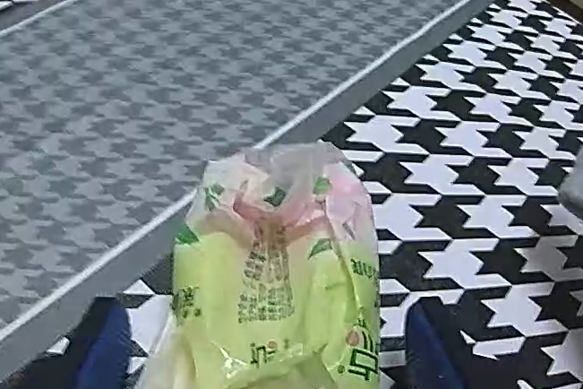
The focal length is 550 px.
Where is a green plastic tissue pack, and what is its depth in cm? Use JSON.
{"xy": [259, 387], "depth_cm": 9.4}
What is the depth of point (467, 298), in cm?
14.3
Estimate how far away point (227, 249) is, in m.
0.11
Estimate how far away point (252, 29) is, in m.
0.21
